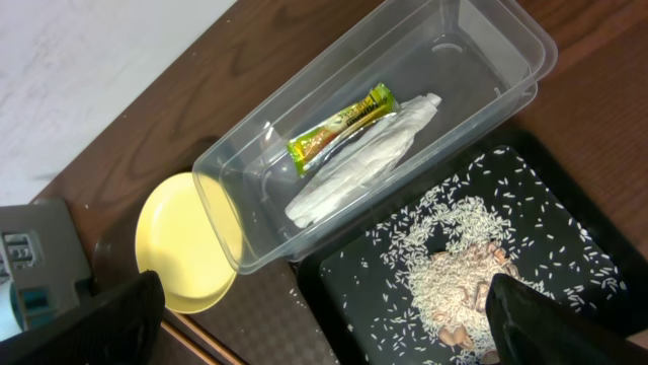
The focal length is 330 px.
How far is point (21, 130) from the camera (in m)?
0.477
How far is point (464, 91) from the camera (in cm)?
33.7
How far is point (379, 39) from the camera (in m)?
0.326
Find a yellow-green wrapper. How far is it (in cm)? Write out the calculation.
Location: (379, 104)
Edge pixels: (293, 160), (390, 92)
Size in pixels = √((390 − 293)² + (160 − 92)²) = 118 px
True size ≈ 13.2 cm
Depth = focal length × true size ÷ size in pixels = 330 × 13.2 ÷ 118 = 36.9 cm
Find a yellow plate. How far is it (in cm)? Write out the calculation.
Location: (178, 249)
Edge pixels: (151, 192), (204, 309)
Size in pixels = √((204 − 151)² + (309 − 192)²) = 128 px
True size ≈ 18.2 cm
Depth = focal length × true size ÷ size in pixels = 330 × 18.2 ÷ 128 = 46.9 cm
